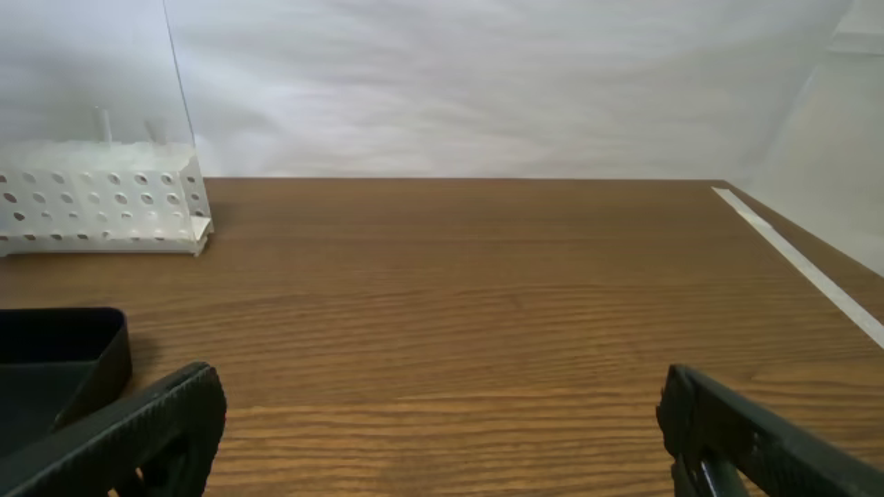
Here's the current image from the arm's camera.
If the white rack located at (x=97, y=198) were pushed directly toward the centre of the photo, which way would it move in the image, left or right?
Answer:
right
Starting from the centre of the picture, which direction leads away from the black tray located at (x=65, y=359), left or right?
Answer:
right
